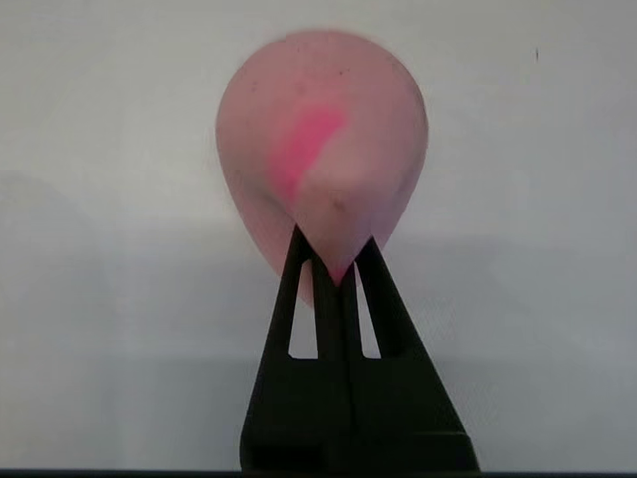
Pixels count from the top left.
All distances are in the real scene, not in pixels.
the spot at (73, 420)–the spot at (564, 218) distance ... 19.3 cm
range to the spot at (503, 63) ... 16.4 cm
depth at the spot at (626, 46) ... 17.0 cm
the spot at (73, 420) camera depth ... 14.4 cm
